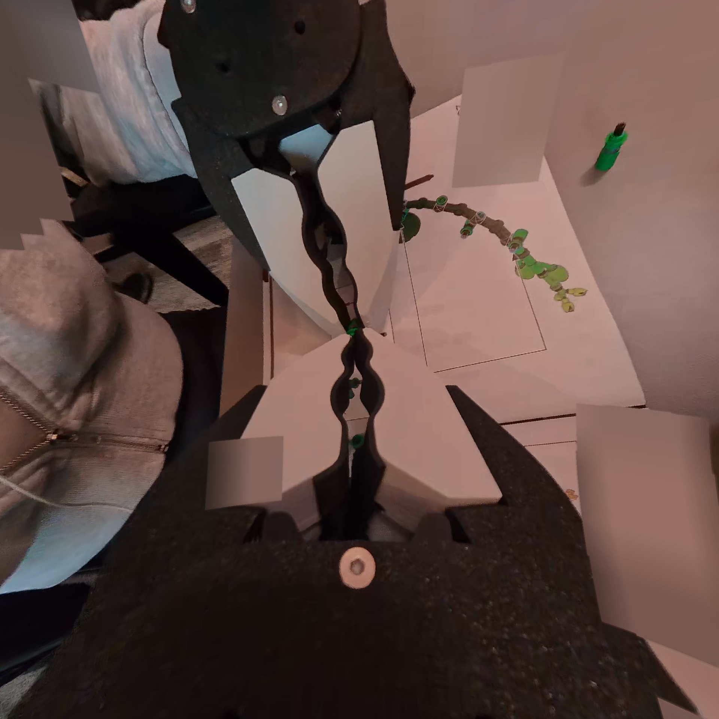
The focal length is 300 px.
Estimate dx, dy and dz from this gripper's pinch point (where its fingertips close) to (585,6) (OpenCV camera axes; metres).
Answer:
(0.128, -0.187, 0.026)

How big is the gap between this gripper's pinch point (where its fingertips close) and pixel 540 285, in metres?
0.088

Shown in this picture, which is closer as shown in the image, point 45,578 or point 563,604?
point 563,604

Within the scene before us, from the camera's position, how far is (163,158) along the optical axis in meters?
0.233

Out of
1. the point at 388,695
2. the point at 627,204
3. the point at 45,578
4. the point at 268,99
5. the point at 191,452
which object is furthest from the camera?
the point at 45,578

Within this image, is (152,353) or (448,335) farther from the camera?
(152,353)

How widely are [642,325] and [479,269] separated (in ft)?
0.228

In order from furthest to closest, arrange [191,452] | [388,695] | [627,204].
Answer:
[627,204] > [191,452] > [388,695]

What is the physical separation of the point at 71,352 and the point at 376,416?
0.223 metres

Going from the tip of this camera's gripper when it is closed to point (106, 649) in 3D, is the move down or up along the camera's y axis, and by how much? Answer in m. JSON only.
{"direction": "down", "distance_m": 0.050}

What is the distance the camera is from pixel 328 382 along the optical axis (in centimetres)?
9.6

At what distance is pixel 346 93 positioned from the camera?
11.1cm

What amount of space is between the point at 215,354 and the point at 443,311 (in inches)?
12.26

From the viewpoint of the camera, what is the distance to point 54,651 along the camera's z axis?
40.0 cm

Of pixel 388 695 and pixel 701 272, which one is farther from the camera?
pixel 701 272

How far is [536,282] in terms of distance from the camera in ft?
0.460

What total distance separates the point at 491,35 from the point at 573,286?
0.180 metres

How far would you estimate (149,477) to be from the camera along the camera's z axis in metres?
0.255

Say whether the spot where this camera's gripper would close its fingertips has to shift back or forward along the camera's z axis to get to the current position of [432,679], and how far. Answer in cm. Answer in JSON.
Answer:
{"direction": "back", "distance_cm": 10.4}

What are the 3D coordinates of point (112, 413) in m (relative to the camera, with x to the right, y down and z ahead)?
(-0.190, 0.042, 0.233)

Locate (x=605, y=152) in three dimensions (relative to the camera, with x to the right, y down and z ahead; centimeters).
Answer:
(11.1, -9.3, 13.6)

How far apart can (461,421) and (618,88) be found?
0.195 m

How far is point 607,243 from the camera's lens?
0.438ft

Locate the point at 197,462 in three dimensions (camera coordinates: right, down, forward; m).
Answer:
(-0.038, 0.024, 0.071)

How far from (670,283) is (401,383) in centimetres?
12.1

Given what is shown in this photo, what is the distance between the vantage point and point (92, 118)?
23.3 centimetres

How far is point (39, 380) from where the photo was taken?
0.181 metres
